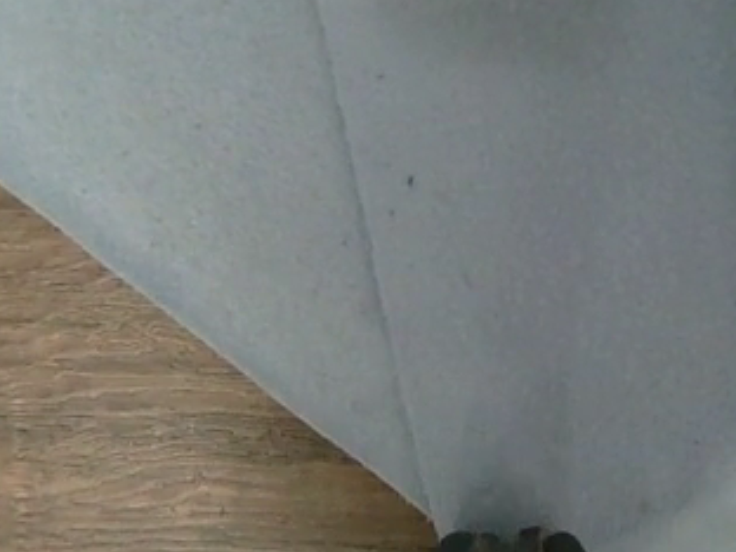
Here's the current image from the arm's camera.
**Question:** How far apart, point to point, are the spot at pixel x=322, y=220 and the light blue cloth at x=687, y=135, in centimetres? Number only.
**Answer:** 3.4

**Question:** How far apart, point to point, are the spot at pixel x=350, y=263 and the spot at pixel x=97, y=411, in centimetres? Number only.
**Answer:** 3.1

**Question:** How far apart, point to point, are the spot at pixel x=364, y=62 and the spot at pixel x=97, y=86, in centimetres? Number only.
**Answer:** 2.4

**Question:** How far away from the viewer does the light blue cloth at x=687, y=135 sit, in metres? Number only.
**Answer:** 0.077

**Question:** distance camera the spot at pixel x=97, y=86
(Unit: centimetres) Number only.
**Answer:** 8.4

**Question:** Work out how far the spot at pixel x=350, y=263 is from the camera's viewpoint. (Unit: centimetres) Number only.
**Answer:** 8.7

